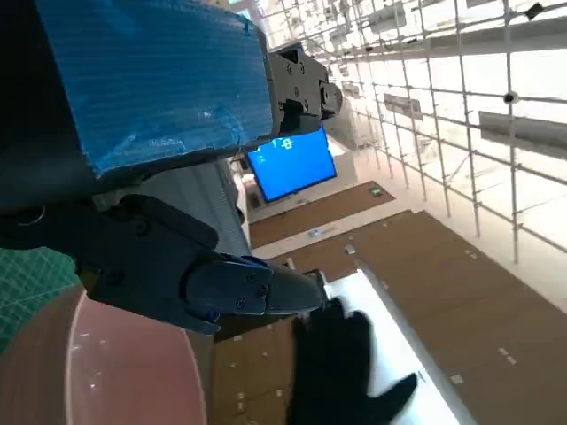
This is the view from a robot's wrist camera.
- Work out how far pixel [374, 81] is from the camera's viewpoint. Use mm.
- I'd estimate 4822 mm.
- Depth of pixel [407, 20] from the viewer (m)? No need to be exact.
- 3.84 m from the camera.
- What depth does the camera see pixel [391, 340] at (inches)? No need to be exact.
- I'd say 107 in.
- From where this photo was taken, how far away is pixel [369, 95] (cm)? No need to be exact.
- Approximately 507 cm.
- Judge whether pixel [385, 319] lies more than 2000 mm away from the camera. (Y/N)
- Y
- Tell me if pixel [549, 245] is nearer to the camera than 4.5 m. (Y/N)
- Y
